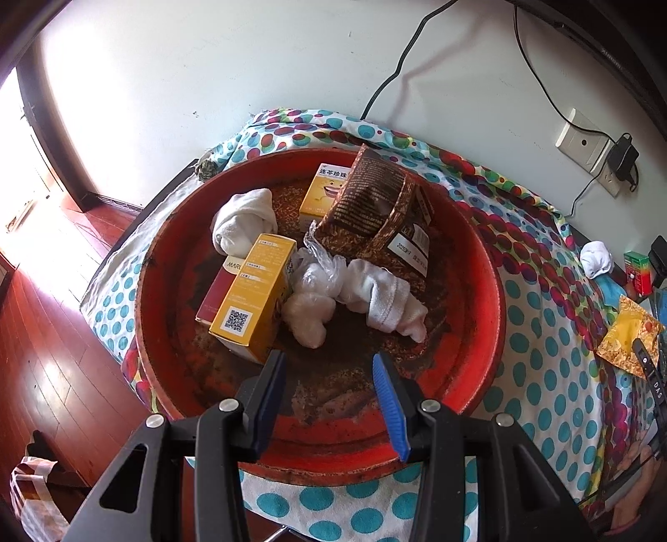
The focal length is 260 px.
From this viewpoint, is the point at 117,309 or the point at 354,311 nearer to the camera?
the point at 354,311

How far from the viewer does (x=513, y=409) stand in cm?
17.5

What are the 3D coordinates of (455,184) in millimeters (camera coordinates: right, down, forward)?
(187, -153, 322)

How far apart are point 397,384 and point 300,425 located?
0.115m

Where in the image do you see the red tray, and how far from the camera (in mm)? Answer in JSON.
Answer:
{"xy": [484, 292], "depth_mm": 210}

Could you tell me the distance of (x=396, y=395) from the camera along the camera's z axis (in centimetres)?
8.3

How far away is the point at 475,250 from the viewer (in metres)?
0.225

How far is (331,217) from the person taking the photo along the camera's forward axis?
18.9cm

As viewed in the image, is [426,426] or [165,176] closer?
[426,426]

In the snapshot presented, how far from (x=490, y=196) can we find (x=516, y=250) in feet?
0.339

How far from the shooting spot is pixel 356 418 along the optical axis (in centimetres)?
17.5

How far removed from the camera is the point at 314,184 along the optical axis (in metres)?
0.254

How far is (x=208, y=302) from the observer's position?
0.184 metres

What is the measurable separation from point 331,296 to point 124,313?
0.414 meters

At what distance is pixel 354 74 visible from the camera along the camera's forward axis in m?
0.306

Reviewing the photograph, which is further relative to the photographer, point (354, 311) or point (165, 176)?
point (165, 176)

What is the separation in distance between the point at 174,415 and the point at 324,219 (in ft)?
0.583

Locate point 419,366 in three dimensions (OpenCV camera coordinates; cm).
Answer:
(7.5, 6.5, 19.7)
